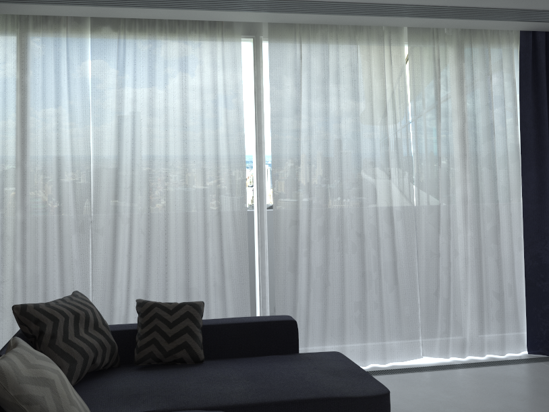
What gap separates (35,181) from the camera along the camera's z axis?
4.08 m

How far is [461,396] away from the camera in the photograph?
3886 mm

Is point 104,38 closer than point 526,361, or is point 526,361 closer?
point 104,38

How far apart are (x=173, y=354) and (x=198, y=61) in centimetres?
208

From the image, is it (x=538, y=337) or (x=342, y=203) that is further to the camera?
(x=538, y=337)

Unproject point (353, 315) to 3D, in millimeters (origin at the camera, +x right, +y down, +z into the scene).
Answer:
(581, 806, 4549)

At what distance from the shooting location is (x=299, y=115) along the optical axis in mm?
4352

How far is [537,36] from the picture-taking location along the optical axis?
15.8ft

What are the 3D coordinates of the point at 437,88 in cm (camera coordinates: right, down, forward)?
(126, -91, 460)

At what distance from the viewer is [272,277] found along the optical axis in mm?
4605

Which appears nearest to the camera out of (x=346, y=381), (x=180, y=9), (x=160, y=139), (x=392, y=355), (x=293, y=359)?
(x=346, y=381)

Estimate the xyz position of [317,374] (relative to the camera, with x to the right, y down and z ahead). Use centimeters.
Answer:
(23, 89, 328)

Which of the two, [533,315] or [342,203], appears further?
[533,315]

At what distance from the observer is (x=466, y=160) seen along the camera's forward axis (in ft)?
15.3

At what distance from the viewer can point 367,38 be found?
4.52 m

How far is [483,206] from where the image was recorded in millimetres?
4794

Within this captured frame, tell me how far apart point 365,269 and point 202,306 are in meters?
1.41

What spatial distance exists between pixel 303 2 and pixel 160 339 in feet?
7.56

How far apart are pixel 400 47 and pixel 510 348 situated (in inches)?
97.9

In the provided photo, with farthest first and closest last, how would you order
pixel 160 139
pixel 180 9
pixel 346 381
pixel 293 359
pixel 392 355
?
1. pixel 392 355
2. pixel 160 139
3. pixel 180 9
4. pixel 293 359
5. pixel 346 381

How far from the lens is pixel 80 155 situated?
13.6 feet

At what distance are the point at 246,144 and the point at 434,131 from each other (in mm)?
1455

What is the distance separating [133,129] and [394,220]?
2079 millimetres
